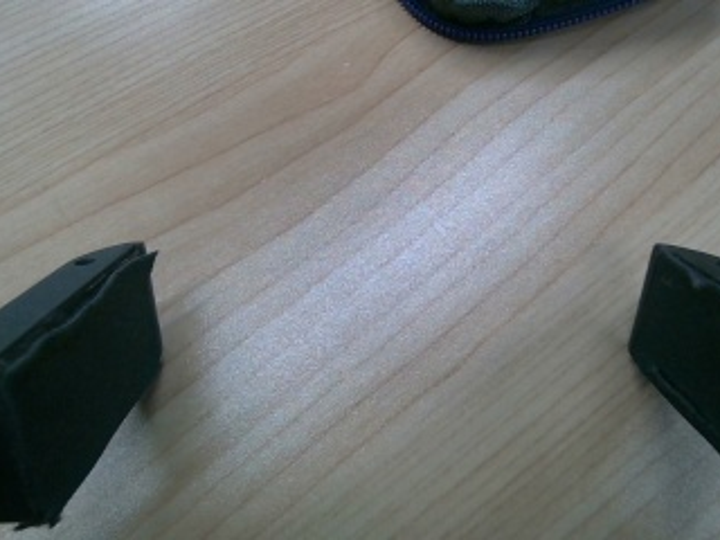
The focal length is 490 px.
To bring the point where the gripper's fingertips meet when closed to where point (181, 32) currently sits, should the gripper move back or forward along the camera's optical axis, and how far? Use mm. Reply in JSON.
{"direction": "forward", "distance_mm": 19}

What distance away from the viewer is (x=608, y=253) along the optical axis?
0.347 ft

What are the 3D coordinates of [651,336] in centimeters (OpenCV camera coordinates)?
(5.0, 1.1, 8.2)

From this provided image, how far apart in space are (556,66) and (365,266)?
0.075m

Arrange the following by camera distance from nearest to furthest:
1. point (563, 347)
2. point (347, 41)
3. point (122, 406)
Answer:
point (122, 406), point (563, 347), point (347, 41)

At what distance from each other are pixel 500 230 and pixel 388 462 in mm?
54

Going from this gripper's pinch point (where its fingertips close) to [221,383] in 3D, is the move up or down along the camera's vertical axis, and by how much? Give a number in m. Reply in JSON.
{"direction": "down", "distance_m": 0.020}

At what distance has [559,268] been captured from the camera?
10.4 centimetres

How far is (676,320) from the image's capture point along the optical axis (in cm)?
7.6

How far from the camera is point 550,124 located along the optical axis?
0.390 ft

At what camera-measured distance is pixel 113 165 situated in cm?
11.4

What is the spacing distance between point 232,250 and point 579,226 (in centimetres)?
7.7

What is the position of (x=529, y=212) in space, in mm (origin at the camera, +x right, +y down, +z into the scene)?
(38, -13, 110)

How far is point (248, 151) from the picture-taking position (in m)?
0.116

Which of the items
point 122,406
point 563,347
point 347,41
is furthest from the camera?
point 347,41

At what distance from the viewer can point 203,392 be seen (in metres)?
0.095

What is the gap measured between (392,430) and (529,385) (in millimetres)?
28

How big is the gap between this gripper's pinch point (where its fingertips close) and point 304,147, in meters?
0.040

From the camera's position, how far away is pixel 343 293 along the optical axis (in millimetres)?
102

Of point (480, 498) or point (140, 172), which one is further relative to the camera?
point (140, 172)

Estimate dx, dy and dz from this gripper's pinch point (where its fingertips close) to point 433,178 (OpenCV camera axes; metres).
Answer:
(0.006, -0.023, 0.001)

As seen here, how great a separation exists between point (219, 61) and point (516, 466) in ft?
0.385

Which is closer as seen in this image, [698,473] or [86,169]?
[698,473]

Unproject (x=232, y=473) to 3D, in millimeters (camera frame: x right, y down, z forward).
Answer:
(-23, 37, 89)

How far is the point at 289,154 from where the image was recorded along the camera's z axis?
11.5 centimetres

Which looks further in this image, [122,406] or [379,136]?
[379,136]

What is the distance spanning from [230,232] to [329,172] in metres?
0.027
